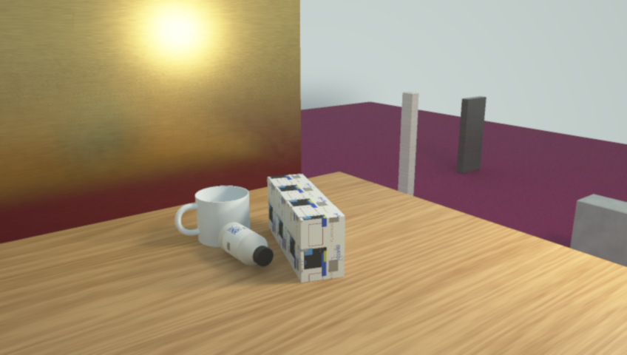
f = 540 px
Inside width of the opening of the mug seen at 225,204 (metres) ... 0.091
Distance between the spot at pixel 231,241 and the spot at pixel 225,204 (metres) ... 0.077
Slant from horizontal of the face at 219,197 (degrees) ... 90
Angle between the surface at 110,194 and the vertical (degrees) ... 0
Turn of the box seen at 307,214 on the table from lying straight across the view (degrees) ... 73
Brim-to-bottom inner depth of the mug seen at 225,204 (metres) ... 0.074
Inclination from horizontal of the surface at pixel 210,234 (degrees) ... 89
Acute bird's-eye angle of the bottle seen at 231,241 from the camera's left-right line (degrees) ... 52
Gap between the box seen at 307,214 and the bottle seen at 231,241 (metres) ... 0.029
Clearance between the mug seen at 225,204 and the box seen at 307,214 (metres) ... 0.039
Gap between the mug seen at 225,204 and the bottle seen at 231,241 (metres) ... 0.016
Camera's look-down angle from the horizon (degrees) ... 16
